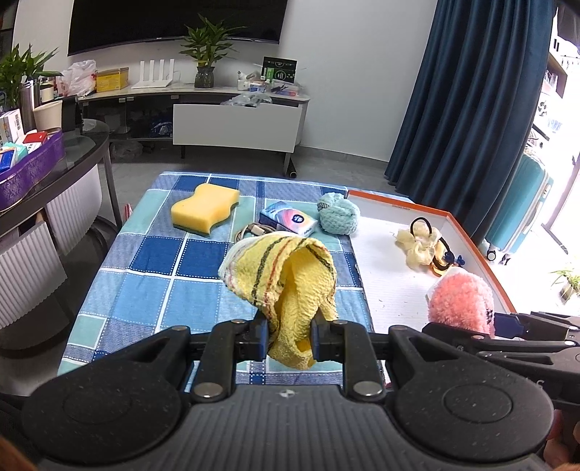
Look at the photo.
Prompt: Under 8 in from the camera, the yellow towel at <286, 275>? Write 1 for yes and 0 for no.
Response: 1

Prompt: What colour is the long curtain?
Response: Dark blue

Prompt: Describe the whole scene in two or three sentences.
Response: A robot gripper is over a table in a room, holding or hovering near a piece of striped fabric. Other soft household items lie around it, some of them on a shallow tray. Behind are a desk, potted plants, a large dark screen and a long curtain.

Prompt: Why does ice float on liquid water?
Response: Ice is less dense than liquid water because its molecules spread out into an open crystal structure when it freezes.

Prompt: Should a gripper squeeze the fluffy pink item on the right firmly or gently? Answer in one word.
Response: Gently

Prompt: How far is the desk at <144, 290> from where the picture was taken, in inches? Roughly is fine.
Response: around 10 in

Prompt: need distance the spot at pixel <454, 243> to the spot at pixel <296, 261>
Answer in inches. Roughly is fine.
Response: around 15 in

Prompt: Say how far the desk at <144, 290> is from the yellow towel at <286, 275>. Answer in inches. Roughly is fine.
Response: around 8 in

